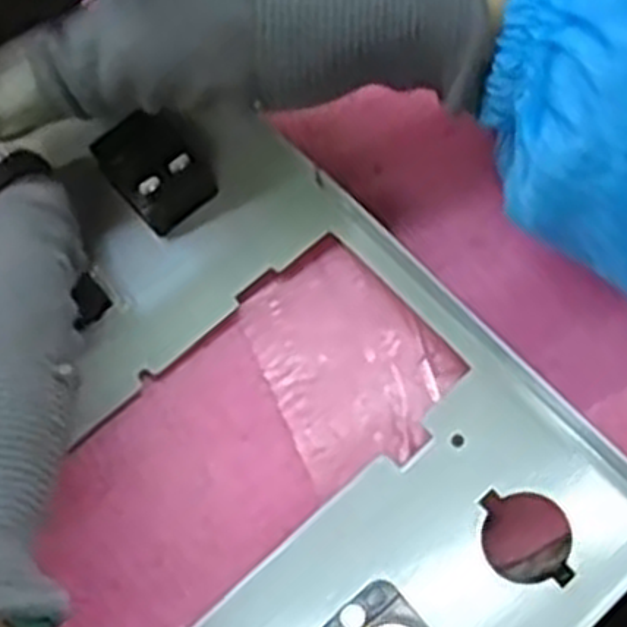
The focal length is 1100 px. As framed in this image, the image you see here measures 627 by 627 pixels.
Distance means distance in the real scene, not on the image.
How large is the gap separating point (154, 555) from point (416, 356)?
8.8 cm

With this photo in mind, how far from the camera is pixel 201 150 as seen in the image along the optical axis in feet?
1.067

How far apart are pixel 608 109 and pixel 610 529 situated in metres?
0.103

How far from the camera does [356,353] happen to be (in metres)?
0.315

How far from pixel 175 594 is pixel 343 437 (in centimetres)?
5.9

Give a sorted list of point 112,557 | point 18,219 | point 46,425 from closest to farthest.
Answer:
point 46,425 < point 18,219 < point 112,557

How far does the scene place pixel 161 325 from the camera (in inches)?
12.55

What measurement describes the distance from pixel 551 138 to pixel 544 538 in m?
0.100

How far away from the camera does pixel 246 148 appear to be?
0.323 metres

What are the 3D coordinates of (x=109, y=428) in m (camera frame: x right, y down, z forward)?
(-0.055, 0.031, 0.313)

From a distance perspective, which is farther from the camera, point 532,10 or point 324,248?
point 324,248

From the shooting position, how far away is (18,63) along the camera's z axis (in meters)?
0.274

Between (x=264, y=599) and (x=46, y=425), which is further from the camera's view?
(x=264, y=599)

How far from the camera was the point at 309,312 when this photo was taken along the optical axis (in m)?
0.321

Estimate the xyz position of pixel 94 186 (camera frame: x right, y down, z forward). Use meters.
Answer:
(-0.063, -0.037, 0.326)

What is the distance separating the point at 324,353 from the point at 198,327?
3.6cm

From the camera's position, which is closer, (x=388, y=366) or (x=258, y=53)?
(x=258, y=53)

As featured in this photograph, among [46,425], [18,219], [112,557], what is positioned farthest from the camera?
[112,557]

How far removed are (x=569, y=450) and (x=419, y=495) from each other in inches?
1.58

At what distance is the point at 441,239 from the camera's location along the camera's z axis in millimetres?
328

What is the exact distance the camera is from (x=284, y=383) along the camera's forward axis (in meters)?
0.313

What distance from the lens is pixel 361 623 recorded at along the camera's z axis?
0.270 meters

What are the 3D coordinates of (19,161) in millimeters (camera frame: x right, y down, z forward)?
(-81, -42, 314)
